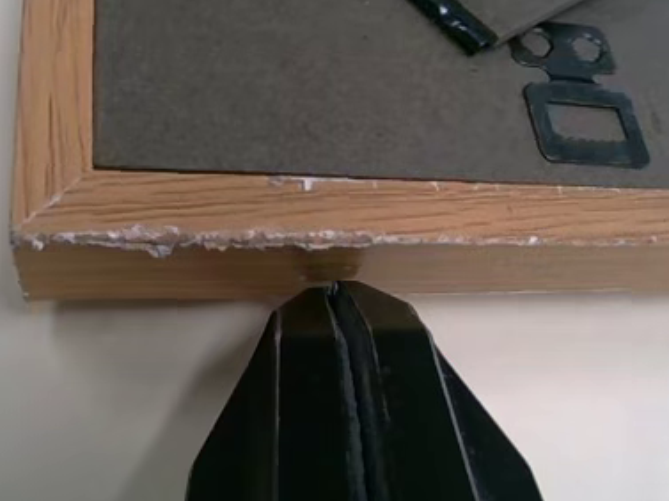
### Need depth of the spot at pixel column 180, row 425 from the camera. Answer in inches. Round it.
4 inches

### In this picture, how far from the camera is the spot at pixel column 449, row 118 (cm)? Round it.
11 centimeters

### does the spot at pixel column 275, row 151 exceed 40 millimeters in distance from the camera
yes

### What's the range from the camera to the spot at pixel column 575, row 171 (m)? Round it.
0.11 meters

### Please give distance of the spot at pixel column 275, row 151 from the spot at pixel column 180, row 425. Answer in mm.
41 millimeters

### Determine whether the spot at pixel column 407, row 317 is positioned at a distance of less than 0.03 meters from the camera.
no

